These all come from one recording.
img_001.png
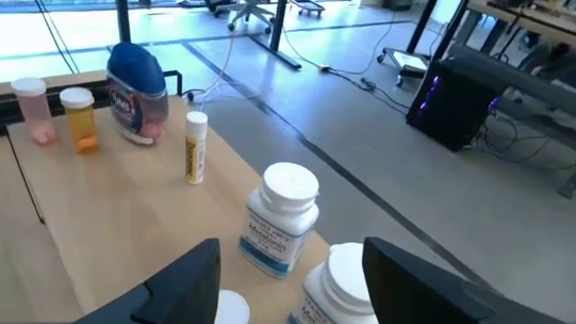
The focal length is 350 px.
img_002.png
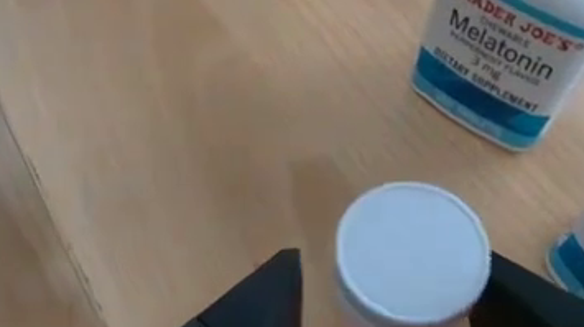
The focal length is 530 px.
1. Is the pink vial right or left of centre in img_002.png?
Right
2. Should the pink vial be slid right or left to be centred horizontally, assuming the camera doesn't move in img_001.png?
Right
